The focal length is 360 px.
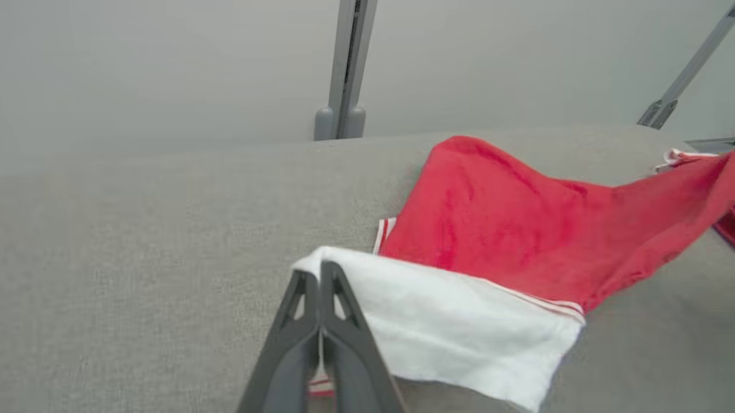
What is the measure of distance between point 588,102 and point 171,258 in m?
1.131

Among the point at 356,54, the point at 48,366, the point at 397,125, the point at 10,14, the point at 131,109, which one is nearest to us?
the point at 48,366

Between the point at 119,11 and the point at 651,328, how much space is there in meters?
0.763

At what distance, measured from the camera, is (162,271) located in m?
0.263

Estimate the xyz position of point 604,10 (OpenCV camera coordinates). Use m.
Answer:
(0.516, -0.427, 0.869)

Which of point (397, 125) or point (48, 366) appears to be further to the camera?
point (397, 125)

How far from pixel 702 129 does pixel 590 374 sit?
1.529 metres

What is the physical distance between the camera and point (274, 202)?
34.4 centimetres

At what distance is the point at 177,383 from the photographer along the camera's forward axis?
20.4 centimetres

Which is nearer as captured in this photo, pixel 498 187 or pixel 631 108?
pixel 498 187

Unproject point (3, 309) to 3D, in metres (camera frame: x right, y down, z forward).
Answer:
(-0.262, 0.072, 0.221)

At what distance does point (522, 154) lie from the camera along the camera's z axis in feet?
1.614

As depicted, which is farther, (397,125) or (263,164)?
(397,125)

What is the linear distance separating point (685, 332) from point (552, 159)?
247 mm

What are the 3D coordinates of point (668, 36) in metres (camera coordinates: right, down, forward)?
(0.753, -0.424, 0.993)

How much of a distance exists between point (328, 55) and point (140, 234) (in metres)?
0.530

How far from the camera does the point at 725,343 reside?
0.317 m

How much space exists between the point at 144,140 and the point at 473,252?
659mm

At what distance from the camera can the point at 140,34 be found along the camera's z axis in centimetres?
56.2

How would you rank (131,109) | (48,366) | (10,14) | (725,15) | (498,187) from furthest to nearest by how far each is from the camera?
(725,15) → (131,109) → (10,14) → (498,187) → (48,366)

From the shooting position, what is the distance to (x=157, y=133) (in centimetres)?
67.3

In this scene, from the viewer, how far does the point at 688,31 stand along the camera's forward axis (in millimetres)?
1009

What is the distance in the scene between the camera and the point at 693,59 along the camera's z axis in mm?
1087
